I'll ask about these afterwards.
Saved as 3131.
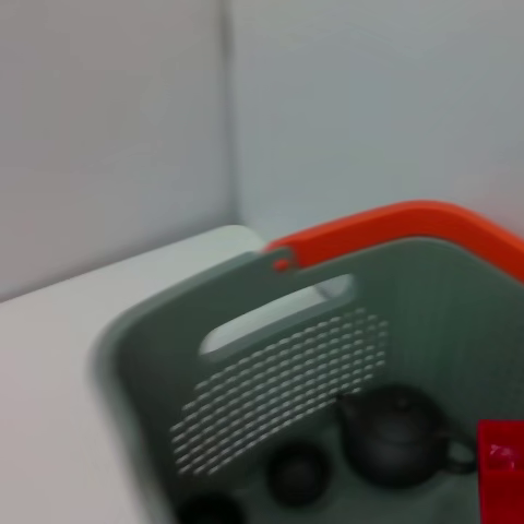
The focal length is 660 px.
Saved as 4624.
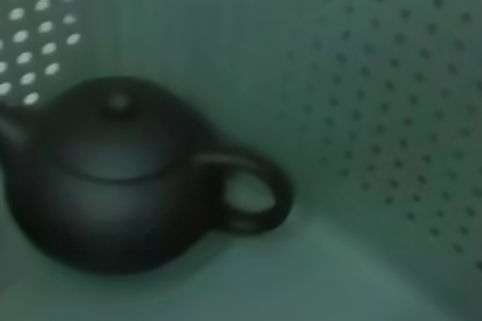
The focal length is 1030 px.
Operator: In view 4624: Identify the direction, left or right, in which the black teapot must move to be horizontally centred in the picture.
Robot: right
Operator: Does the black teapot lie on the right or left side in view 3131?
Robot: right
